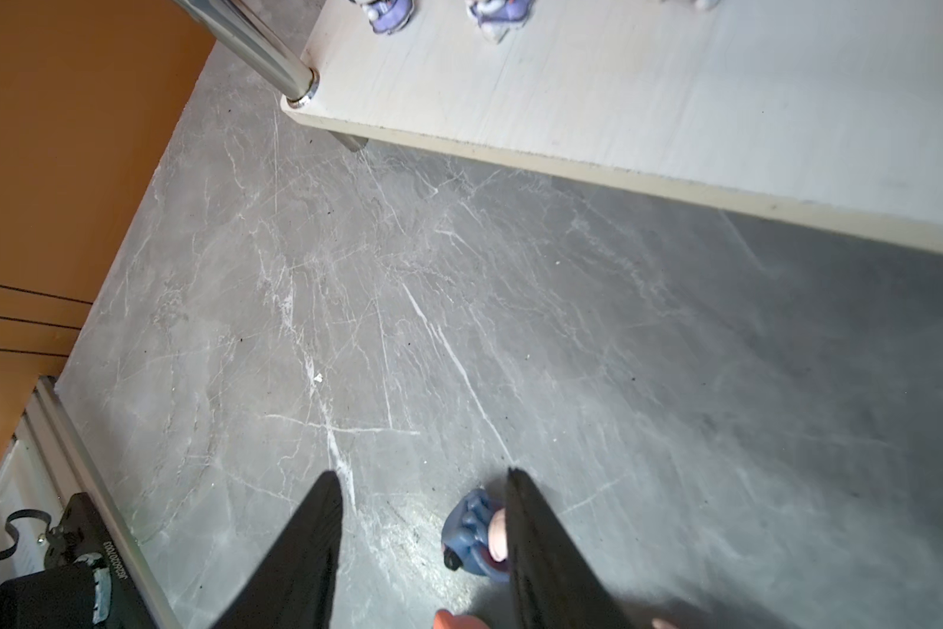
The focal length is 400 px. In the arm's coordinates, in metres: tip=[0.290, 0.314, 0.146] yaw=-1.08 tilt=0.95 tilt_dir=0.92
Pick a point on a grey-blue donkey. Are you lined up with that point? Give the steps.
Grey-blue donkey: pixel (472, 527)
Going straight down, the gripper lands at: (549, 453)
Offset right in the image ≈ -0.032 m
Offset up in the image ≈ -0.028 m
Image right, in the arm's axes = (cos(yaw), sin(yaw)) = (cos(-1.08), sin(-1.08)) = (0.471, -0.882)
Image up, in the arm's axes = (-sin(yaw), cos(yaw)) = (0.882, 0.471)
Move = offset right × image right + offset up × image up = -0.032 × (0.471, -0.882) + (-0.028) × (0.882, 0.471) = (-0.040, 0.015) m
Goal = tip + move = (0.290, 0.314) + (-0.040, 0.015) = (0.250, 0.329) m
Distance to move = √((-0.040)² + 0.015²) = 0.043 m
Lined up (within 0.02 m)? 0.043 ≥ 0.02, so no
